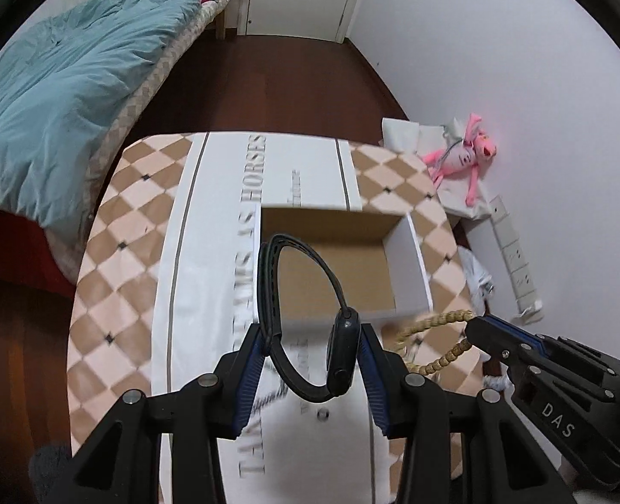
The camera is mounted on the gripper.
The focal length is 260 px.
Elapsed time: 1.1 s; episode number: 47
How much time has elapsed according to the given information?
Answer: The elapsed time is 1.1 s.
How far are the open cardboard box at 342,266 and the power strip at 516,257 from each other? (Unit: cm) Reply in plain English.
Answer: About 72.0 cm apart.
How far away does the power strip at 516,257 sit from the point where this was shot? (Unit: cm) Reply in plain English.
Answer: About 66.9 cm from the camera.
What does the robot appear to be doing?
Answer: It seems to be putting accessories into an open box.
Ranking the spot at 332,181 and the open cardboard box at 342,266 by distance from the camera, which comes out farther? Reply in plain English.
Answer: It's the spot at 332,181.
The black smartwatch at 344,352 and the cloth at 136,236: which is further from the camera? Reply in plain English.
Answer: It's the cloth.
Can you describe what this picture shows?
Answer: Two black robot arms work over a table with a diamond-patterned cover in a bedroom, one holding a black watch-like band above an open box and the other near a beaded loop.
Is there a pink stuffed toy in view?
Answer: Yes, there is.
